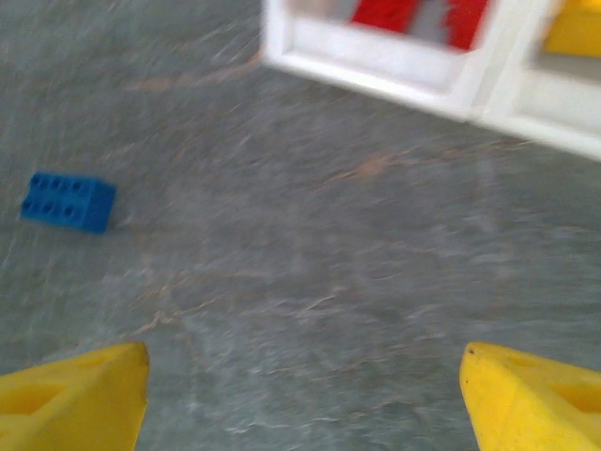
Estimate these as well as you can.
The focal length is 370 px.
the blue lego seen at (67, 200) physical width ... 1.2 inches
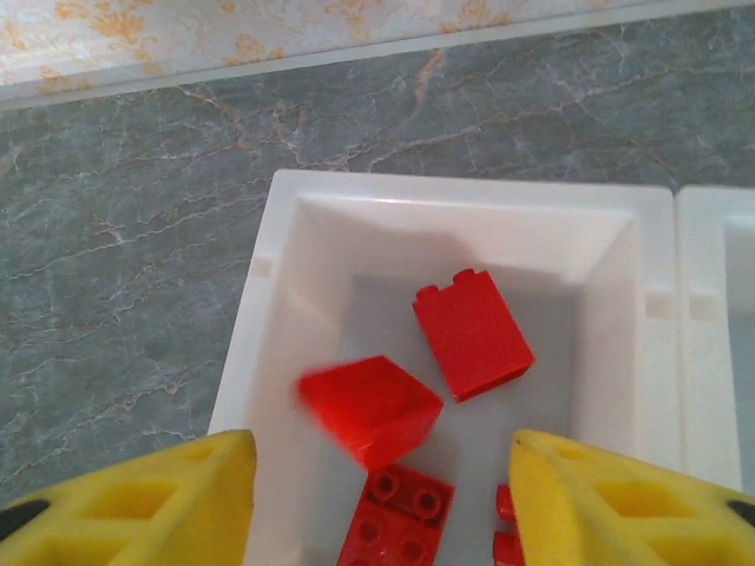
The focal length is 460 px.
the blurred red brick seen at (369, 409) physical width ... 1.6 inches
